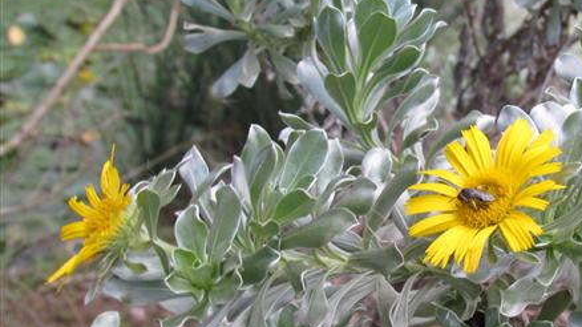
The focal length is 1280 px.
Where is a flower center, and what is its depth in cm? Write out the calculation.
Position in the image: (483, 206)
Edges: (456, 213), (509, 197)
Apparent span = √((509 - 456)² + (213 - 197)²) = 55 px
Actual span ≈ 1.5 cm
Distance from the camera = focal length · actual span / apparent span = 1280 · 1.5 / 55 = 34.9 cm
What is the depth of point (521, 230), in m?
0.336
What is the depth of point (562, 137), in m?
0.355
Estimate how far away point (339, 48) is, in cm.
38.6
